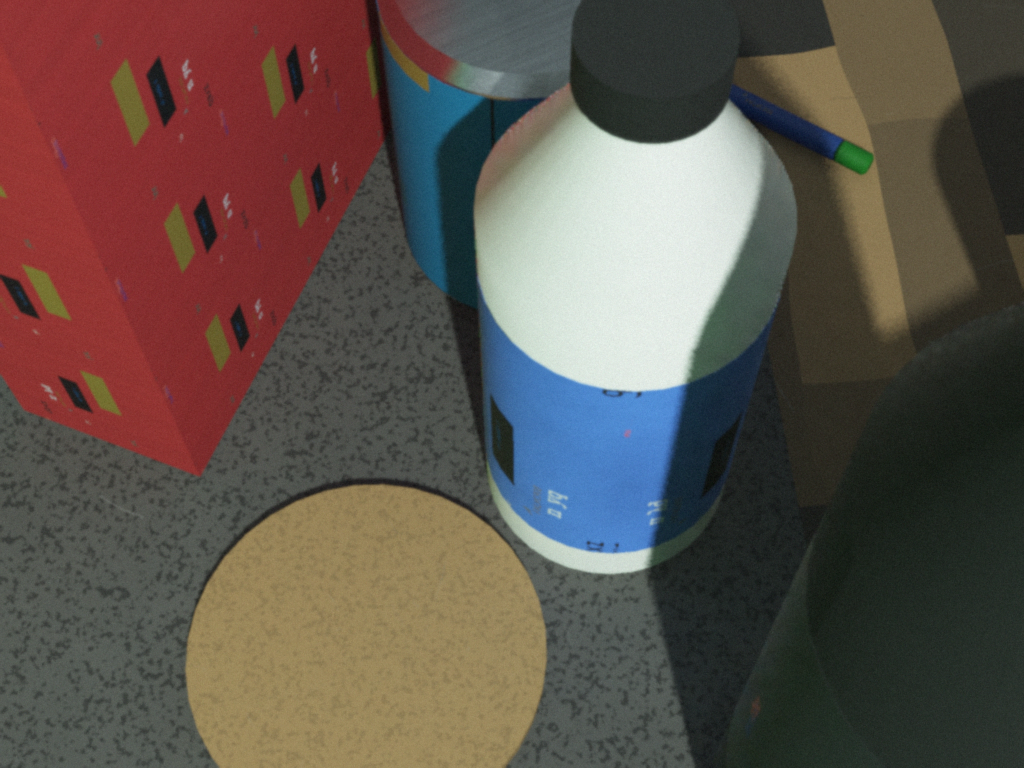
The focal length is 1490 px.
The distance from the bottle at <627, 287> to the point at <102, 190> is 11 cm.
From where the picture was taken, the bottle at <627, 287> is about 29 cm away.
For the point at <694, 394> versus the point at <640, 551>, closer to the camera is the point at <694, 394>.
Relative to the camera, the point at <627, 213> sits at a depth of 28 cm.
The estimated distance from the point at <446, 692> to the point at <694, 394> is 12 cm.
